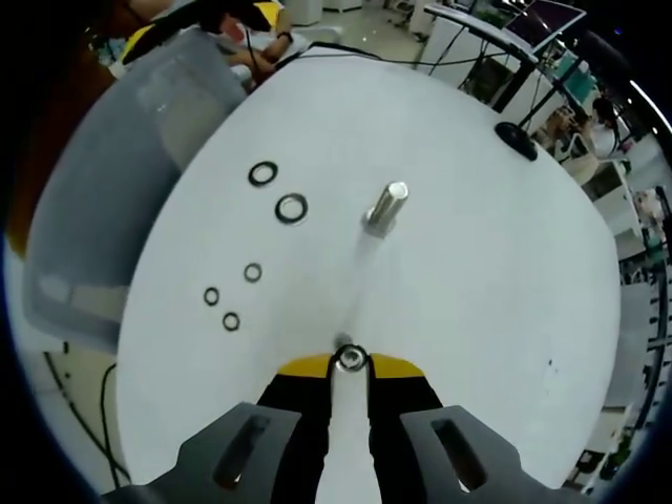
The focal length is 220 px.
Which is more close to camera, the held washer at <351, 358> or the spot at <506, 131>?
The held washer at <351, 358>.
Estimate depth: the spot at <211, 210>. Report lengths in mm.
209 mm.
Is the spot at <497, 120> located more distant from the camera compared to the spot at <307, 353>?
Yep.
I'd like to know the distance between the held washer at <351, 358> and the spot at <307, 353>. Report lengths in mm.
78 mm.
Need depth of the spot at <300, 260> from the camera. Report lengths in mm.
204 mm.
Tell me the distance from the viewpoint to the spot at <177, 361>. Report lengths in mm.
164 mm.
